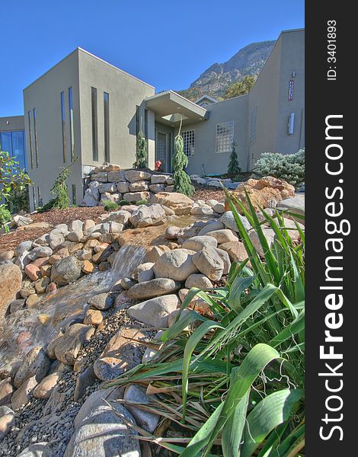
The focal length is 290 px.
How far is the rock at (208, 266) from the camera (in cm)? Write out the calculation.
Edges: (199, 250), (219, 279)
True size ≈ 32.6 cm
Apparent size = √((219 - 199)² + (279 - 250)²) = 35 px
Depth = focal length · true size / apparent size = 290 · 32.6 / 35 = 270.1 cm
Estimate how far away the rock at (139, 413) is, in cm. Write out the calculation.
Edges: (127, 386), (154, 431)
True size ≈ 25.4 cm
Apparent size = √((154 - 127)² + (431 - 386)²) = 52 px
Depth = focal length · true size / apparent size = 290 · 25.4 / 52 = 141.7 cm
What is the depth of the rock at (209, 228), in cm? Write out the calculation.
Edges: (197, 234), (224, 226)
True size ≈ 36.7 cm
Apparent size = √((224 - 197)² + (234 - 226)²) = 28 px
Depth = focal length · true size / apparent size = 290 · 36.7 / 28 = 380.1 cm
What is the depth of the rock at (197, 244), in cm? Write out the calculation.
Edges: (181, 247), (216, 240)
True size ≈ 39.2 cm
Apparent size = √((216 - 181)² + (247 - 240)²) = 36 px
Depth = focal length · true size / apparent size = 290 · 39.2 / 36 = 315.8 cm
